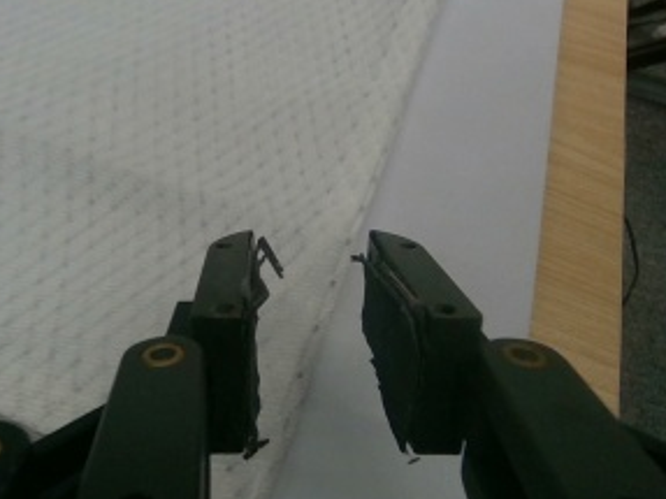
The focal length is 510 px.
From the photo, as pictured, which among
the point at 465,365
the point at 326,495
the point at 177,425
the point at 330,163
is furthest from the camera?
the point at 330,163

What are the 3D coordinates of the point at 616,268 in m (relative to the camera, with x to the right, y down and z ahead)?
(0.101, 0.007, 0.197)

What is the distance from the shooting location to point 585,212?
204 millimetres

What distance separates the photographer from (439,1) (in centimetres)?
23.4

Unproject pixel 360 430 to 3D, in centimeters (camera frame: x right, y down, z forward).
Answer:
(0.7, 5.1, 14.4)

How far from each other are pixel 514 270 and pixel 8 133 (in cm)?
17.7

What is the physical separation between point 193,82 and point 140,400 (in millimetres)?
147

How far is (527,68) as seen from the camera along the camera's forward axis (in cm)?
23.0

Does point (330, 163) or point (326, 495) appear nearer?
point (326, 495)

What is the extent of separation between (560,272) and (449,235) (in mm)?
42

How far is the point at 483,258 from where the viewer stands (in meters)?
0.18

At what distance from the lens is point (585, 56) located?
24.4 centimetres

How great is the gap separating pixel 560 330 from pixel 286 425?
9.9cm

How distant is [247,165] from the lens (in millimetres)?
170

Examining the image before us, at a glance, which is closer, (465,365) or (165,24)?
(465,365)

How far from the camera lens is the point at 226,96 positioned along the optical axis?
0.18 m

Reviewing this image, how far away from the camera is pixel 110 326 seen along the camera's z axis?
0.449 ft

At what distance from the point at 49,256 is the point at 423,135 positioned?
0.456 feet

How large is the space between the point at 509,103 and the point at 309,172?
0.320 ft

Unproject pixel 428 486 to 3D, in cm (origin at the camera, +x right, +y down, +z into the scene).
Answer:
(2.6, 6.5, 14.3)

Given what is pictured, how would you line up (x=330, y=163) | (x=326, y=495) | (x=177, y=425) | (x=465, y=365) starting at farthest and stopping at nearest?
(x=330, y=163)
(x=326, y=495)
(x=465, y=365)
(x=177, y=425)

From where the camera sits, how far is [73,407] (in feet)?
0.41

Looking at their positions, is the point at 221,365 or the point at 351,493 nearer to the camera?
the point at 221,365
